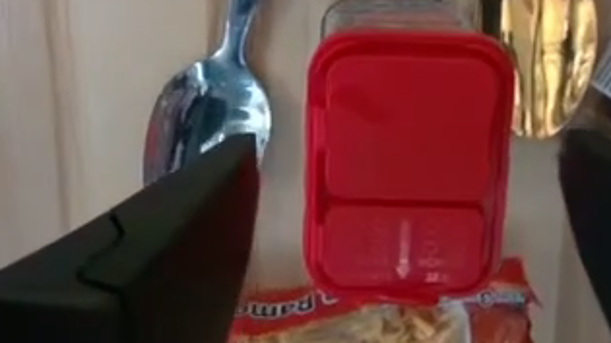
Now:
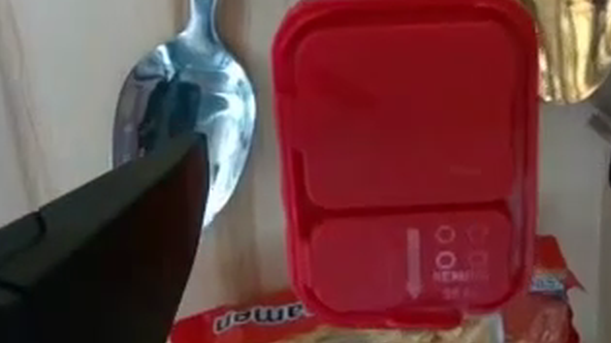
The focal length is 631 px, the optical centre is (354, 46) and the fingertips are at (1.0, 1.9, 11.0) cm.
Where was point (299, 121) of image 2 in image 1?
[324, 126]
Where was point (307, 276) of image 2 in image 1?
[319, 253]
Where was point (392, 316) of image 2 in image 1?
[384, 291]
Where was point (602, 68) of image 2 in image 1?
[567, 111]
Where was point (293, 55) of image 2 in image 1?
[325, 74]
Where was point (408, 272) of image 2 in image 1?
[399, 256]
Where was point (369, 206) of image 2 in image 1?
[373, 198]
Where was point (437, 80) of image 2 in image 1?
[435, 101]
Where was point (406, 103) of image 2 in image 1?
[409, 118]
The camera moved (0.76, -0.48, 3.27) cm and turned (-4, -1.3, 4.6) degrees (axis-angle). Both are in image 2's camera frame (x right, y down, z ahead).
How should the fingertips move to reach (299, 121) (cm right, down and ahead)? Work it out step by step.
In image 1: (324, 126)
Lens distortion: small
Corrected for the turn = (324, 126) rotated by (4, 1.3, -4.6) degrees = (343, 83)
Shift in x = 343 − 299 = 44 px
Pixels from centre = 343 − 354 = -11 px
Depth = (focal length × move right − pixels from centre × move ahead) ÷ shift = (631 × 0.76 − (-11) × 3.27) ÷ 44 = (479.56 − (-35.97)) ÷ 44 = 515.53 ÷ 44 = 11.7 cm
Right of the camera = (x − centre x) × depth ÷ focal length = (299 − 354) × 11.7 ÷ 631 = -1.0 cm
Down from the camera = (y − centre y) × depth ÷ focal length = (121 − 46) × 11.7 ÷ 631 = 1.4 cm
From the fingertips = (right, down, depth) − fingertips = (-1.0, 1.4, 11.7) − (1.0, 1.9, 11.0) = (-2.0, -0.5, 0.7) cm
Is that point where the fingertips would close? maybe
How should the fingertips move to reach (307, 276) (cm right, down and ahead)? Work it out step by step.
In image 1: (319, 253)
Lens distortion: small
Corrected for the turn = (319, 253) rotated by (4, 1.3, -4.6) degrees = (349, 207)
Shift in y = 207 − 276 = -69 px
Pixels from centre = 207 − 46 = 161 px
Depth = (focal length × move down − pixels from centre × move ahead) ÷ shift = (631 × (-0.48) − 161 × 3.27) ÷ (-69) = (-302.88 − 526.47) ÷ (-69) = -829.35 ÷ (-69) = 12.0 cm
Right of the camera = (x − centre x) × depth ÷ focal length = (307 − 354) × 12.0 ÷ 631 = -0.9 cm
Down from the camera = (y − centre y) × depth ÷ focal length = (276 − 46) × 12.0 ÷ 631 = 4.4 cm
From the fingertips = (right, down, depth) − fingertips = (-0.9, 4.4, 12.0) − (1.0, 1.9, 11.0) = (-1.9, 2.5, 1.0) cm
Is that point where the fingertips would close? no
